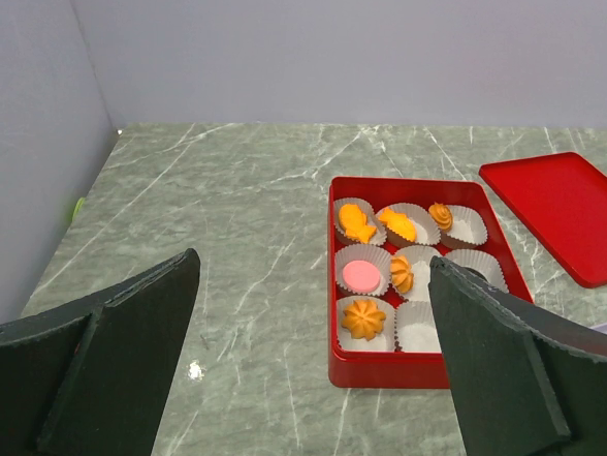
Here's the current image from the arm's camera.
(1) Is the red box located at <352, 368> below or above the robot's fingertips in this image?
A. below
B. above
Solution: A. below
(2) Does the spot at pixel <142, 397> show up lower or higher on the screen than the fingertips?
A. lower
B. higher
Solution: A. lower
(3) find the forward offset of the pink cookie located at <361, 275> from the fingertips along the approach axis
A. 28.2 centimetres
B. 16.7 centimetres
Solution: B. 16.7 centimetres
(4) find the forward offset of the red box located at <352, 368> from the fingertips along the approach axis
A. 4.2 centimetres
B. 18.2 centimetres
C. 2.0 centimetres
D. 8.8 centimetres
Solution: A. 4.2 centimetres
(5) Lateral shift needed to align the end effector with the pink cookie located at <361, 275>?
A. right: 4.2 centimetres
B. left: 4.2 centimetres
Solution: A. right: 4.2 centimetres
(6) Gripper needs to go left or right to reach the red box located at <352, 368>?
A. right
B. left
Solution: A. right
